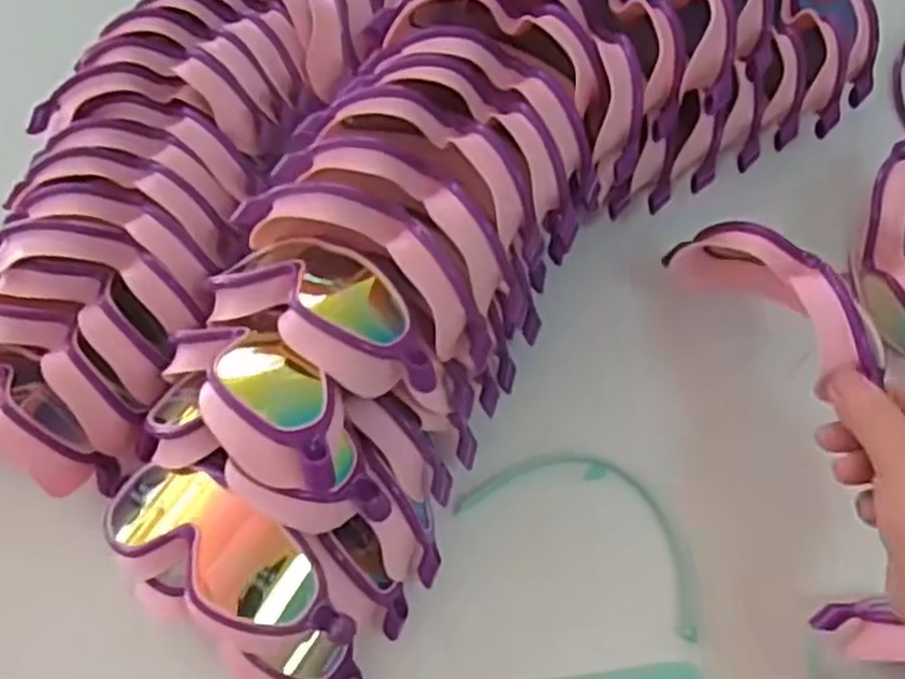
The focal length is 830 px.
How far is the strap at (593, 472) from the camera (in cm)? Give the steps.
Edges: (458, 498), (698, 631)
Real span ~ 16.0 cm
Apparent span = sqrt((698 - 458)**2 + (631 - 498)**2) = 274 px
Depth = focal length * real span / apparent span = 830 * 16.0 / 274 = 48.5 cm
